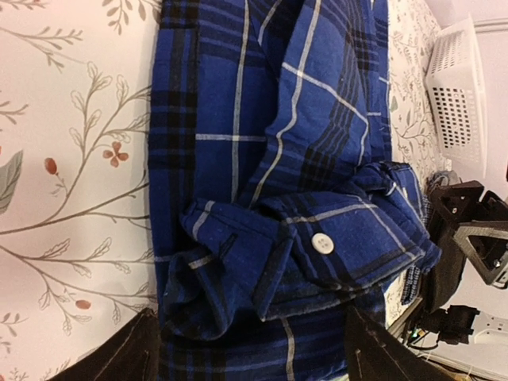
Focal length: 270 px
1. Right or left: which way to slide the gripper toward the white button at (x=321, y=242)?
right
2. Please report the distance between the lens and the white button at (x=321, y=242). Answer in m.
0.136 m
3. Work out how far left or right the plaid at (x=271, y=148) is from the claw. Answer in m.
0.010 m to the right
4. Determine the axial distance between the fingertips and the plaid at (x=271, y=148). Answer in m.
0.079 m
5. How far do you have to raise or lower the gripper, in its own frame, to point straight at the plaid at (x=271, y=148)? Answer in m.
0.043 m up
